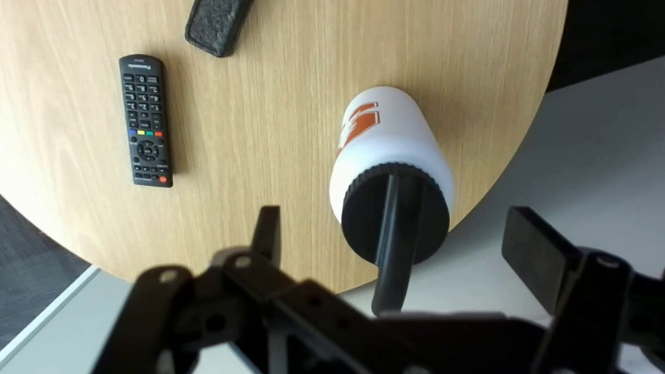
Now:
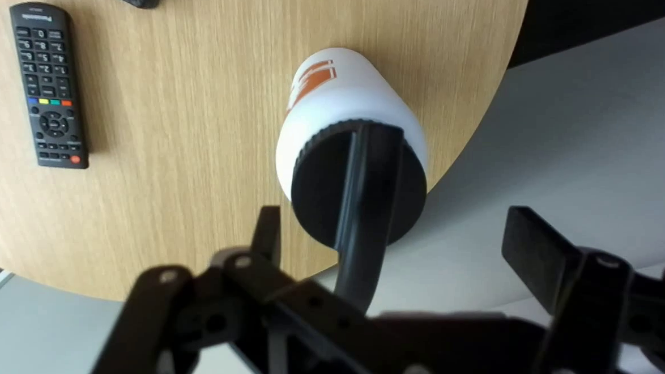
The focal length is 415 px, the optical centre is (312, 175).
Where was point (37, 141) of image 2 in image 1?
[133, 164]
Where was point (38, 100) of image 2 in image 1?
[136, 131]
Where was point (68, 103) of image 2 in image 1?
[160, 134]
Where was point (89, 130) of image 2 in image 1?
[174, 156]
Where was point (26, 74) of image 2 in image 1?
[129, 111]
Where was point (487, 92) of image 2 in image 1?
[522, 124]
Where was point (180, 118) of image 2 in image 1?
[248, 146]
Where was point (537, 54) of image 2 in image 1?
[588, 75]
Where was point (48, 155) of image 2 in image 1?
[141, 176]
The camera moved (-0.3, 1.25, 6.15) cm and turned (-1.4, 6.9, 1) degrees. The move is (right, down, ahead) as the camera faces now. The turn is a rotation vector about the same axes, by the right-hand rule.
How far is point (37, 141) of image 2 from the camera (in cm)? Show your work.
In image 1: (133, 164)
Lens distortion: small
Without the rotation = (133, 164) rotated by (1.4, -6.9, -1) degrees = (70, 157)
Shift in x = 70 - 37 = 33 px
Pixels from centre = 70 - 312 = -242 px
Depth = (focal length * move right - pixels from centre * move ahead) / shift = (415 * (-0.3) - (-242) * 6.15) / 33 = (-124.5 - (-1488.3)) / 33 = 1363.8 / 33 = 41.3 cm
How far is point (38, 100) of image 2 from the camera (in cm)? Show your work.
In image 1: (136, 131)
Lens distortion: small
Without the rotation = (136, 131) rotated by (1.4, -6.9, -1) degrees = (72, 121)
Shift in x = 72 - 38 = 34 px
Pixels from centre = 72 - 312 = -240 px
Depth = (focal length * move right - pixels from centre * move ahead) / shift = (415 * (-0.3) - (-240) * 6.15) / 34 = (-124.5 - (-1476)) / 34 = 1351.5 / 34 = 39.8 cm
